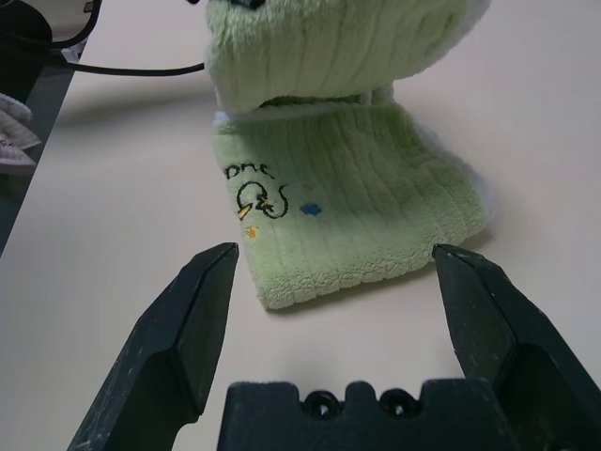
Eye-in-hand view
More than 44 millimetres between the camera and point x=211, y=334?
Yes
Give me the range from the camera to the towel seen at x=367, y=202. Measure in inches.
I'd estimate 8.5 inches.
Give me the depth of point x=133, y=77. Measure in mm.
Roughly 353 millimetres from the viewpoint.
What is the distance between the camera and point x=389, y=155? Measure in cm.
Somewhere near 23.8 centimetres.
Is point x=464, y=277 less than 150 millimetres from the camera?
Yes
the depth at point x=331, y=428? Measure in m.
Estimated at 0.058 metres.
